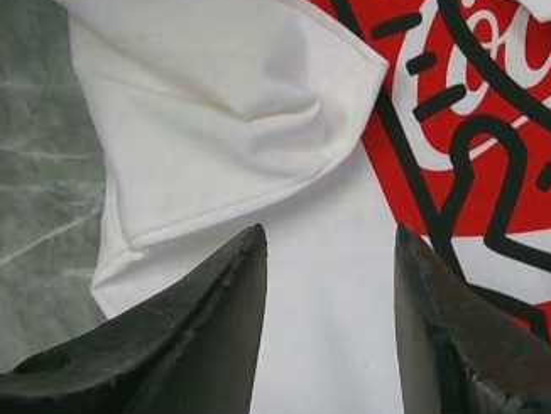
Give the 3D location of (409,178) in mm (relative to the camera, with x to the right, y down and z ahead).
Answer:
(52, -11, 253)

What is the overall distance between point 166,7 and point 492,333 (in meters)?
0.195

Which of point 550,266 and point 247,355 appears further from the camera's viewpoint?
point 550,266

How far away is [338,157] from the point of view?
0.239 metres

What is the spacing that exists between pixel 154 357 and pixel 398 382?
0.633 feet

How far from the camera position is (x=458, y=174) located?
0.248 metres

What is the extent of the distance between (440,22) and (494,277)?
0.100 metres

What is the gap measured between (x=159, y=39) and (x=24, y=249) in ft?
0.377

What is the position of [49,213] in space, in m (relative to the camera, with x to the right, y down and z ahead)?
(-0.094, 0.002, 0.294)

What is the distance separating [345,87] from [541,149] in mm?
78

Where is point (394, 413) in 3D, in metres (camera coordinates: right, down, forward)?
(0.046, 0.079, 0.259)

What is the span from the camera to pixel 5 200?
0.982 feet

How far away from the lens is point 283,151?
24.0cm

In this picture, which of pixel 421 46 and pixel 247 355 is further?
pixel 421 46

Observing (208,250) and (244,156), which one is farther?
(208,250)

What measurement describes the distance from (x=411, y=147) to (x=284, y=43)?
0.063 m

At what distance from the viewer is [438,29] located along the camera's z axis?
9.75 inches

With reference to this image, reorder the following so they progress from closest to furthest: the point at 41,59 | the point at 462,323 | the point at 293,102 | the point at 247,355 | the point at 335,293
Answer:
the point at 462,323 → the point at 247,355 → the point at 293,102 → the point at 335,293 → the point at 41,59

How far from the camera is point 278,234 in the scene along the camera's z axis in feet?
0.874

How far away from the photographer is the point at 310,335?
26.5 centimetres

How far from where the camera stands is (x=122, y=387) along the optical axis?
68 mm

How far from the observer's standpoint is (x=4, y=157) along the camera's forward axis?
0.299 meters

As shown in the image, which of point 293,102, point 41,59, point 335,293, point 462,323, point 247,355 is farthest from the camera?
point 41,59
